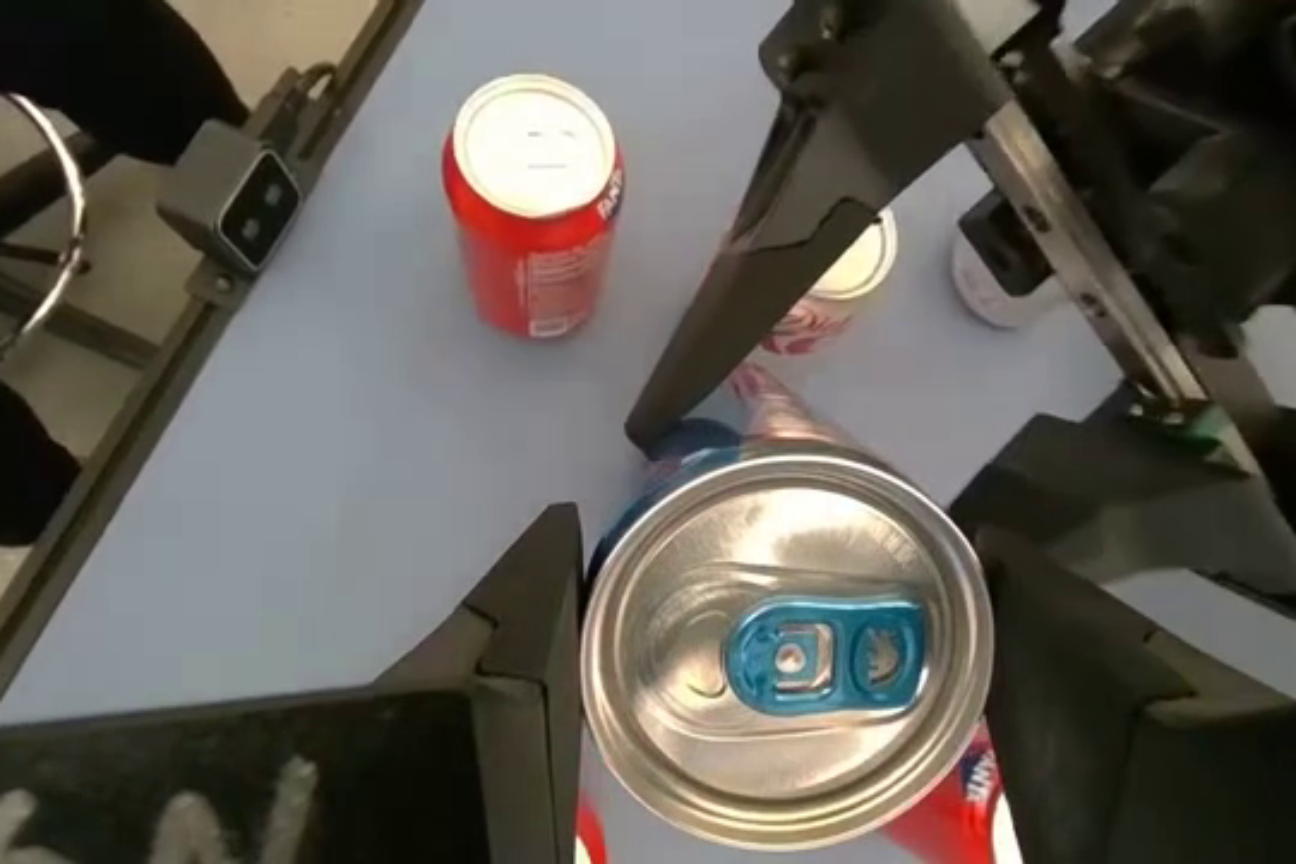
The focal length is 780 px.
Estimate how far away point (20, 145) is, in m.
1.025
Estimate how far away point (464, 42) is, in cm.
39.5
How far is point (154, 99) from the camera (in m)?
0.797
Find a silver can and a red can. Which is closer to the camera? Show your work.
Silver can: at (786, 634), depth ~ 9.4 cm
Red can: at (531, 152), depth ~ 26.6 cm
Compare the depths: 9.4 < 26.6
Answer: silver can
